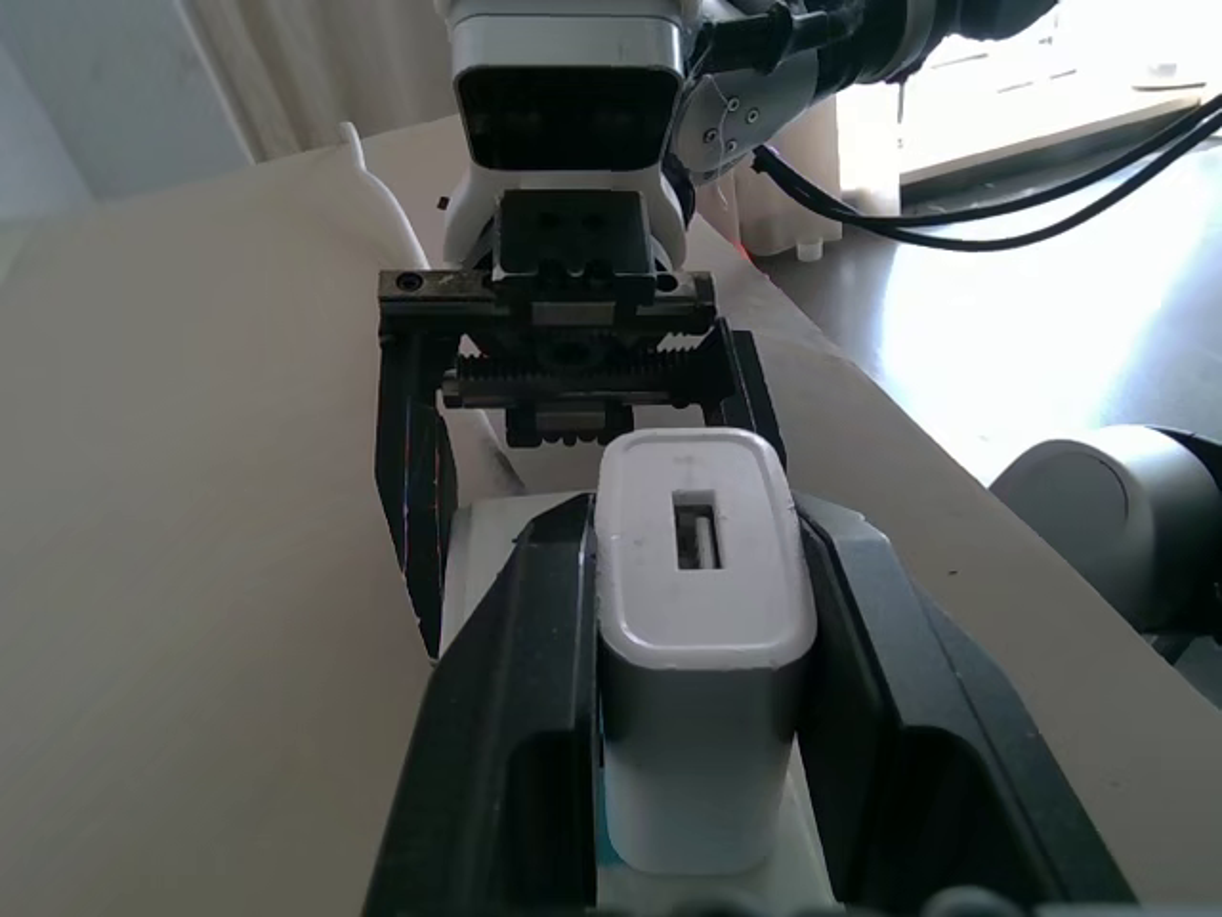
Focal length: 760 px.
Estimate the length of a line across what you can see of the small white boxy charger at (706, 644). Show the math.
True size ≈ 5.6 cm
Opposite edges: (701, 428), (713, 873)
Size in pixels = sqrt((713 - 701)^2 + (873 - 428)^2) = 445 px
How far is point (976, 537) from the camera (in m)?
0.18
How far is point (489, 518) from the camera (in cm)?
14.5
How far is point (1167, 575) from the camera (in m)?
0.27
